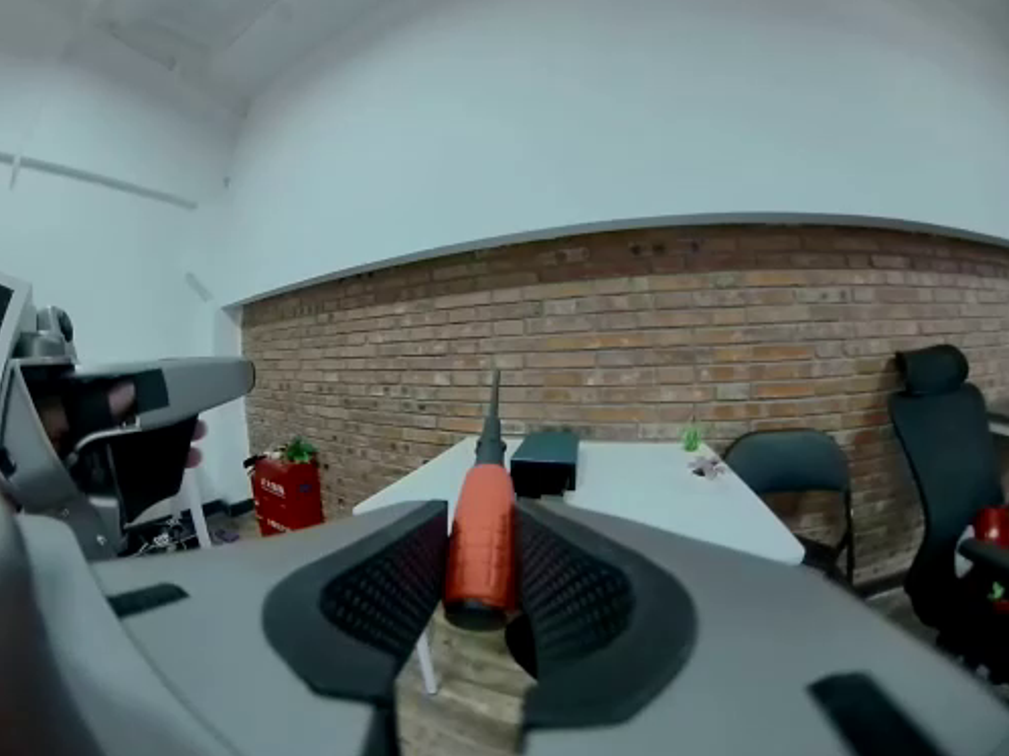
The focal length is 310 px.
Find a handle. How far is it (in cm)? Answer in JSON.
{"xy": [483, 550], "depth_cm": 9.9}
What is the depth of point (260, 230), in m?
1.429
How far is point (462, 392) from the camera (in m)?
1.107
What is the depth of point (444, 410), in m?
1.135
